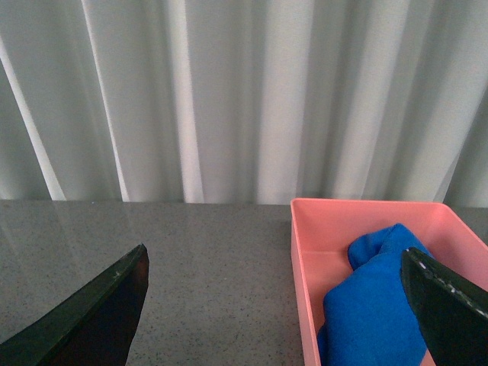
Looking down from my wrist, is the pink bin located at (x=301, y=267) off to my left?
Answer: no
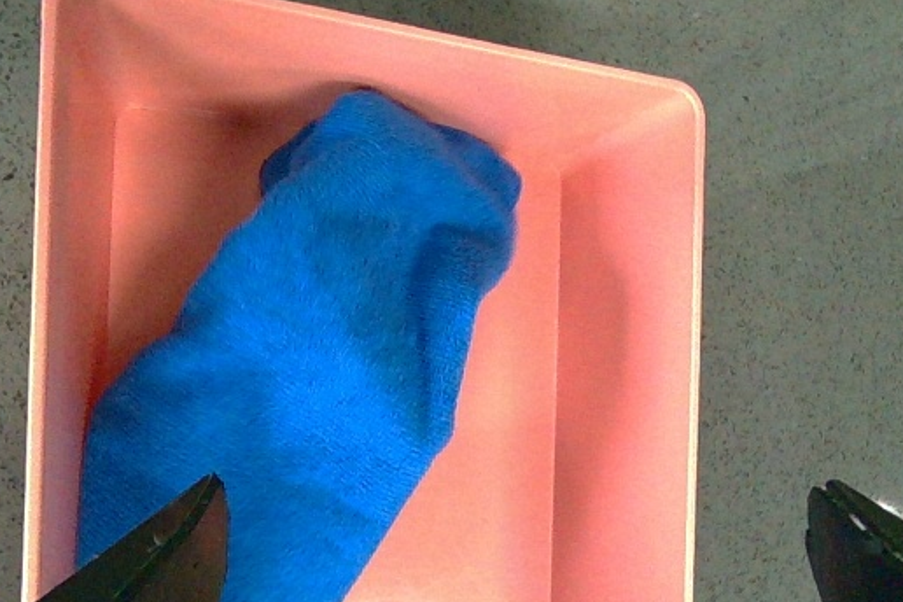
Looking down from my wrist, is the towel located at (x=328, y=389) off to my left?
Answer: yes
